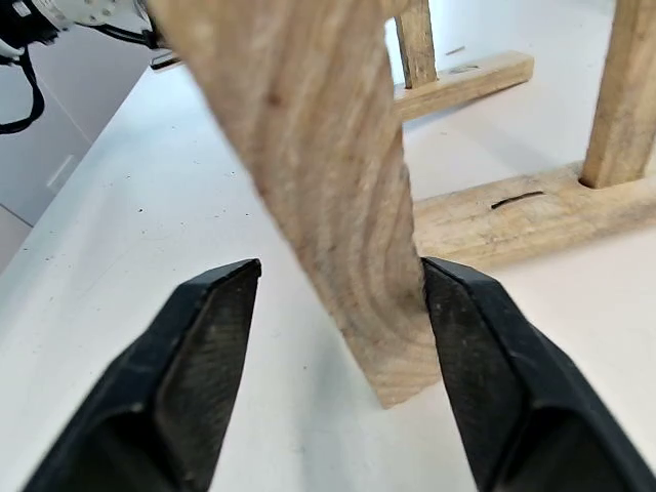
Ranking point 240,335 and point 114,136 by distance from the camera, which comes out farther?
point 114,136
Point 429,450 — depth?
10.7 cm
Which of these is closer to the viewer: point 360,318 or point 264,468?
point 360,318
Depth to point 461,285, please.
7.3 cm
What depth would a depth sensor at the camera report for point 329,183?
6.8 cm
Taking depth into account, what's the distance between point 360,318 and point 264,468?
7.5 cm
